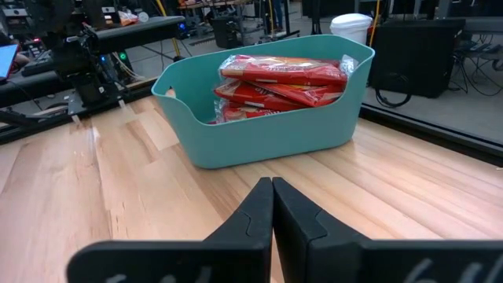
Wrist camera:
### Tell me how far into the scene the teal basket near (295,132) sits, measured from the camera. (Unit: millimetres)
Roughly 335 millimetres.

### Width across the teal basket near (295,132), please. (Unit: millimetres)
Close to 244 millimetres.

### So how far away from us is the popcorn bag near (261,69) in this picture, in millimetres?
It's 329 millimetres away.

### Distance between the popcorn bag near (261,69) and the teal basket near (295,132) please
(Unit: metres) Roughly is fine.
Just about 0.09 metres.

